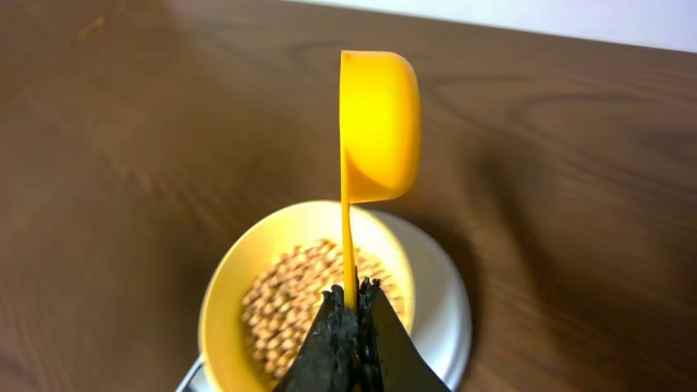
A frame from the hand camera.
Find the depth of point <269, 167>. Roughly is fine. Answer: 0.36 metres
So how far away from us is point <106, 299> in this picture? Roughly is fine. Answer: 0.33 metres
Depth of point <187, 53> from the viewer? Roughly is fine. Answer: 0.54 metres
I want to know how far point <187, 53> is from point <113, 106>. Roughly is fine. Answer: 0.13 metres
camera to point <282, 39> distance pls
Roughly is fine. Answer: 0.49 metres
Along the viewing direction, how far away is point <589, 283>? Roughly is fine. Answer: 0.23 metres
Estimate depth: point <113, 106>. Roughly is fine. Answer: 0.52 metres
